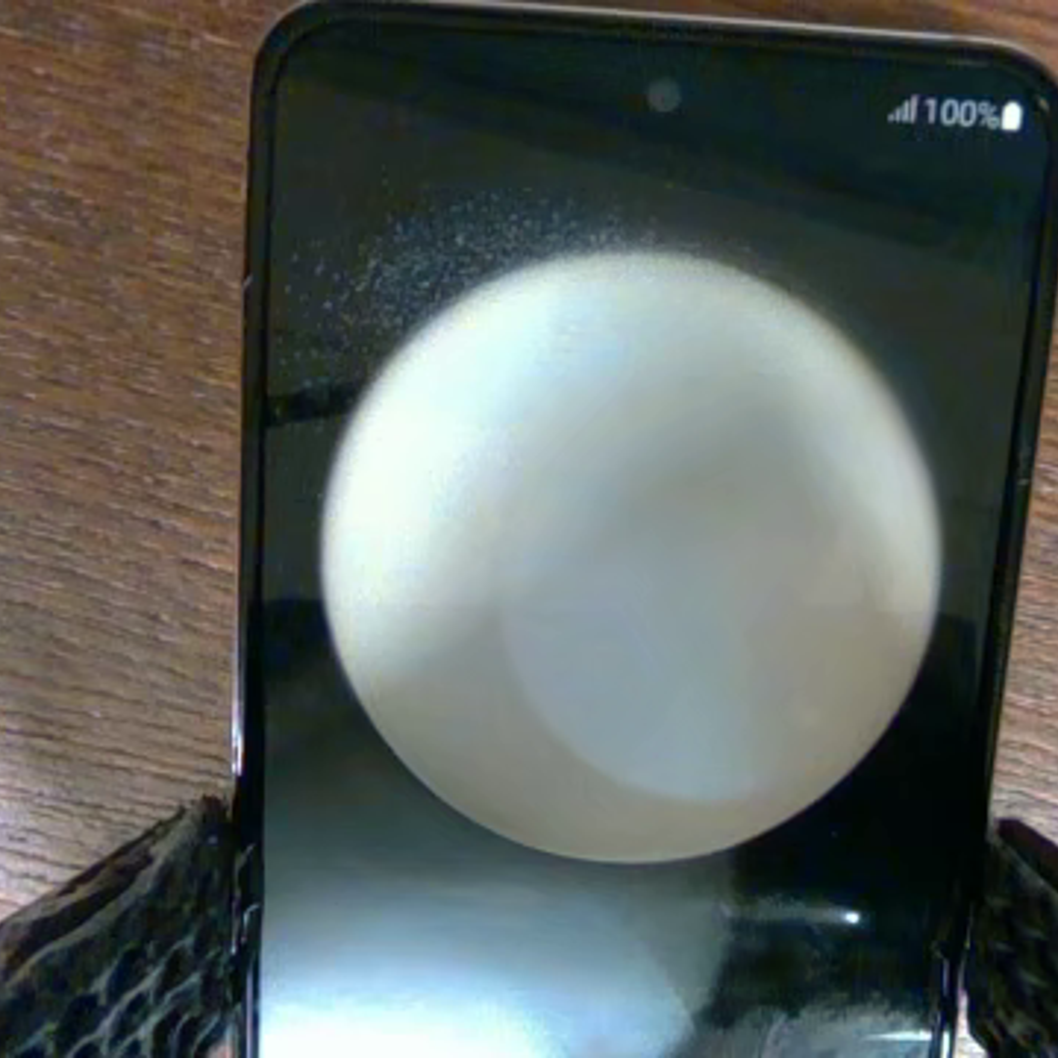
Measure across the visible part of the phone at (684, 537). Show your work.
True size ≈ 7.1 cm
Edge pixels: (242, 526), (1018, 546)
Apparent size = sqrt((1018 - 242)^2 + (546 - 526)^2) = 776 px
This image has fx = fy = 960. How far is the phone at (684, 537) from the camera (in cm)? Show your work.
Distance from the camera = focal length * true size / apparent size = 960 * 7.1 / 776 = 8.8 cm
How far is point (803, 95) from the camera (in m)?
0.082
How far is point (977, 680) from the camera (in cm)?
8.8
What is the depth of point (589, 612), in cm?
8.3
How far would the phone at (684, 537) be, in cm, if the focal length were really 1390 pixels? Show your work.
Distance from the camera = focal length * true size / apparent size = 1390 * 7.1 / 776 = 12.7 cm
